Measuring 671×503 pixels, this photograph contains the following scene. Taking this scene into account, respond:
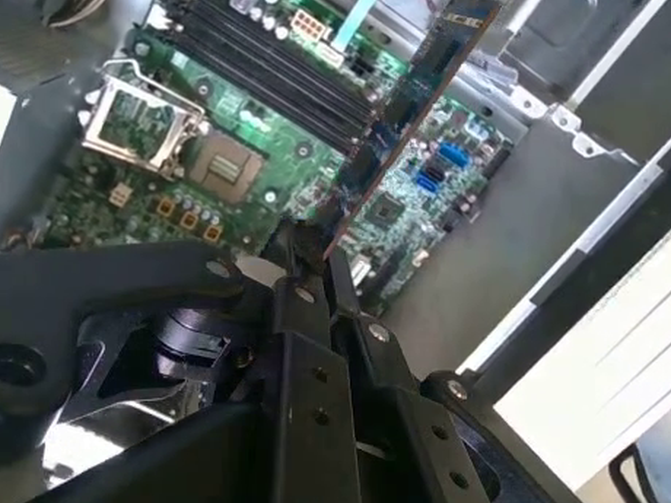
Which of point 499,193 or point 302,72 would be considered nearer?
point 302,72

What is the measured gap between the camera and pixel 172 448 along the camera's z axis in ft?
0.23

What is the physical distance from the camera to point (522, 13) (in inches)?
9.41

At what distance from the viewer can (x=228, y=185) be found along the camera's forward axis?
1.286 ft

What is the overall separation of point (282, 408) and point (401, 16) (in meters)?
0.34

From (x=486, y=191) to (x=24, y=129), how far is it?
0.942ft

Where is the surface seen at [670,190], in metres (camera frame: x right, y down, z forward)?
(0.138, -0.025, 0.250)

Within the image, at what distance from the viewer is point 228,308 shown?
4.31 inches

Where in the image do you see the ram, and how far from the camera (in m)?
(410, 104), 0.149 m

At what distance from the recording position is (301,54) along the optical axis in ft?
1.18

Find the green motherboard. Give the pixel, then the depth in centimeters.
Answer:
[307,140], 38.6 centimeters

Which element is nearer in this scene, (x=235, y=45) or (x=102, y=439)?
(x=102, y=439)

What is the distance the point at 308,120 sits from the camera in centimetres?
37.6

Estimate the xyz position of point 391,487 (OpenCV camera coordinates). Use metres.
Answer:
(0.008, 0.035, 0.085)

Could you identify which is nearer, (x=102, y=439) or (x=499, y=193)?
(x=102, y=439)

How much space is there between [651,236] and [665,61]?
9.9 cm

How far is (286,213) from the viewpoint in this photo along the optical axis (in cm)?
40.6

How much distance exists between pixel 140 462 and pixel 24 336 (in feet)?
0.07

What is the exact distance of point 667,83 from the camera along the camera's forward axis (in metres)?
0.28
